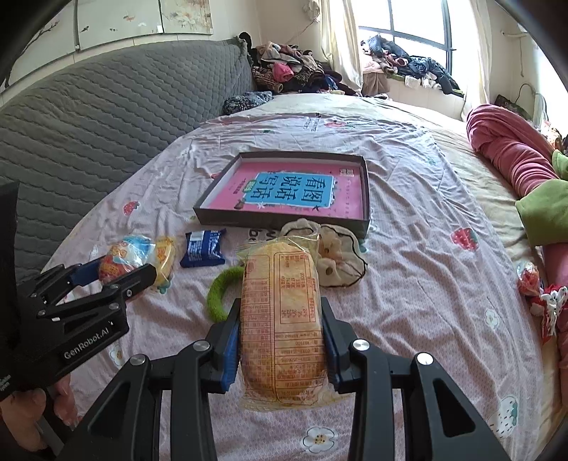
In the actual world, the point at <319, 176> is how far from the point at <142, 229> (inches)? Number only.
15.5
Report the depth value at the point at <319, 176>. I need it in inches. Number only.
17.6
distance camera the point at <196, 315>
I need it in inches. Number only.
9.9
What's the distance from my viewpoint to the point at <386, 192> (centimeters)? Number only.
39.2
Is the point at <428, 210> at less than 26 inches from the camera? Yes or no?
yes
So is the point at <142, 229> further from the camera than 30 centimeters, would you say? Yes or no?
yes
